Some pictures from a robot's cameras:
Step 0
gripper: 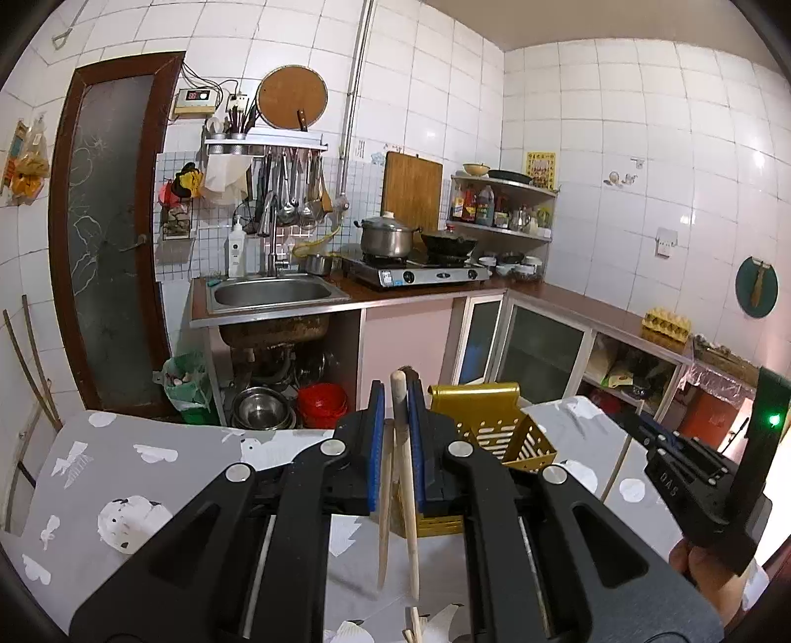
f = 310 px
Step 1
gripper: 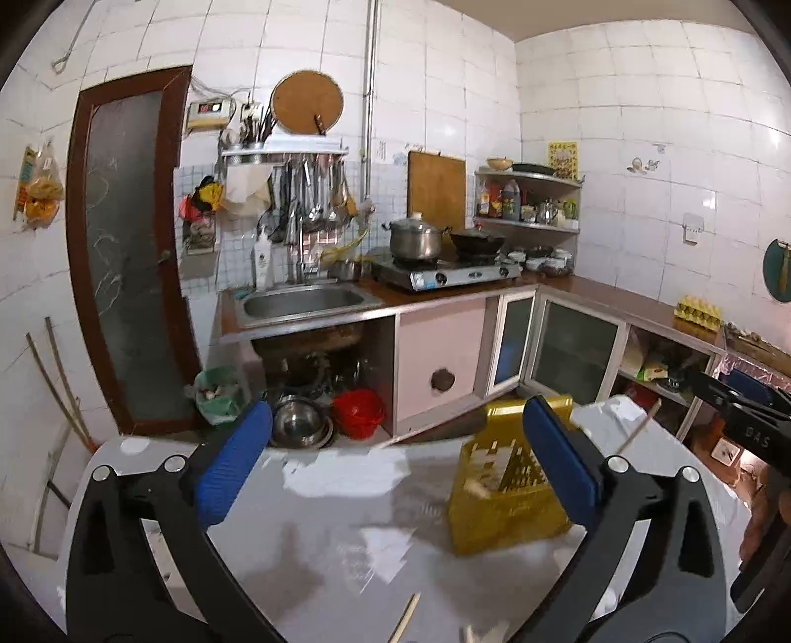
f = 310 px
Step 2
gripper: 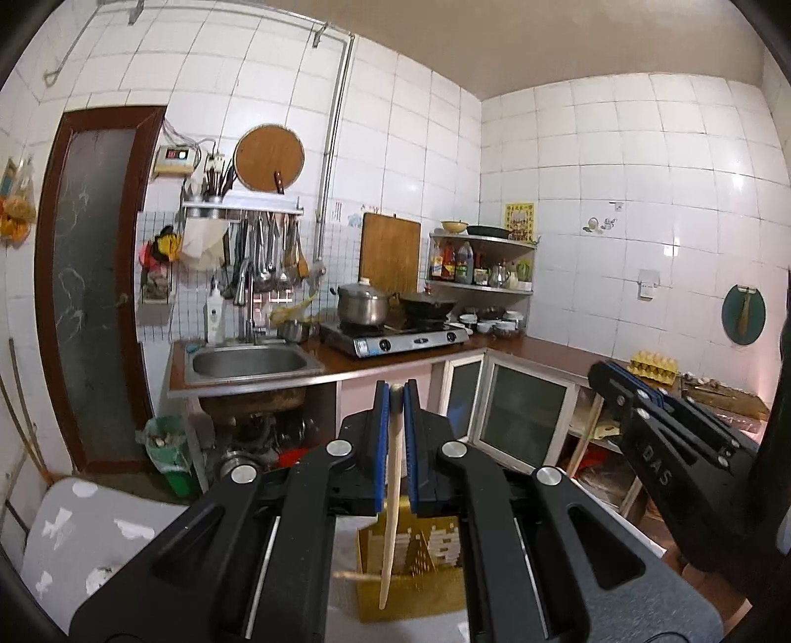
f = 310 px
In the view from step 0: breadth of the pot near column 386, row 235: 0.23m
